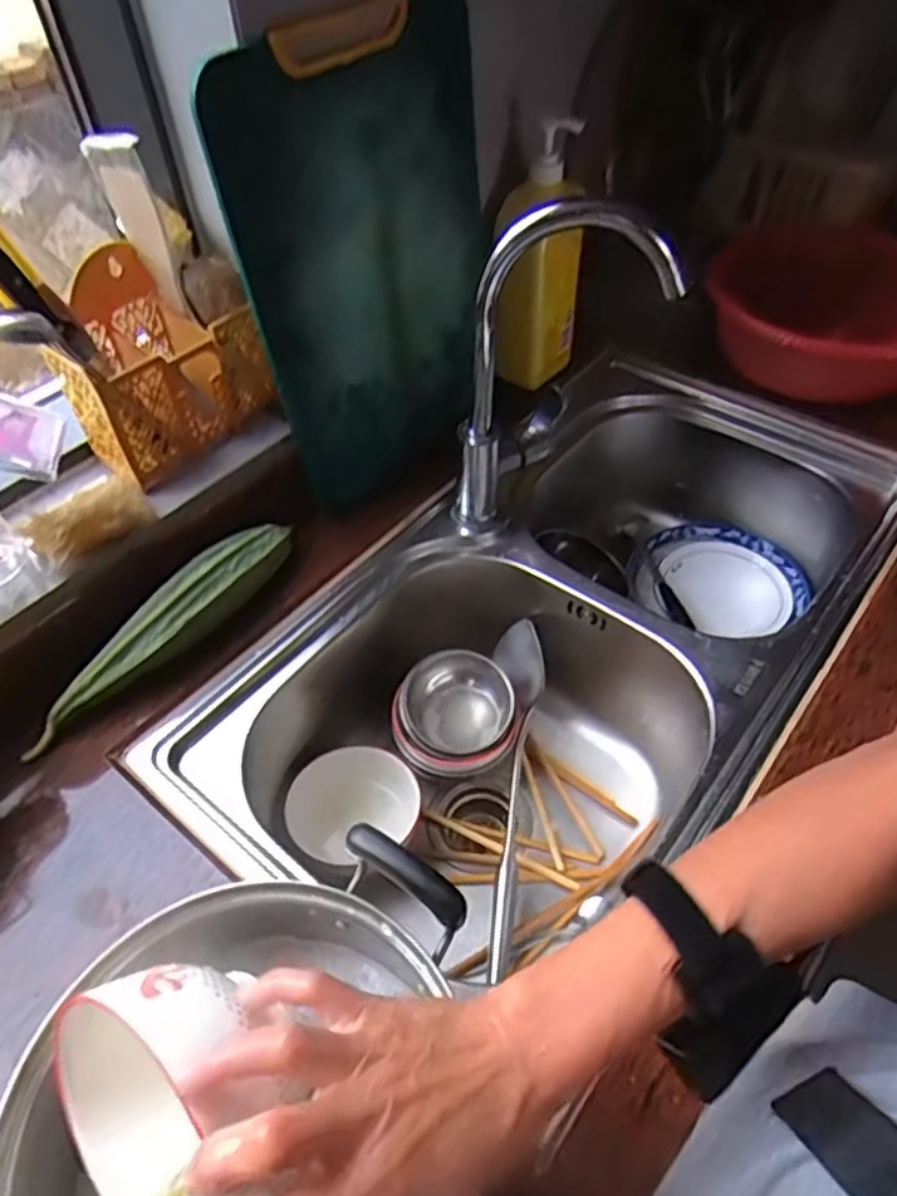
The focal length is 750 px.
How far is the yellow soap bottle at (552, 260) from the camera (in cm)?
83.0
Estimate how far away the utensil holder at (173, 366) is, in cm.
68.3
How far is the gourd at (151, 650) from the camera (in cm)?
65.5
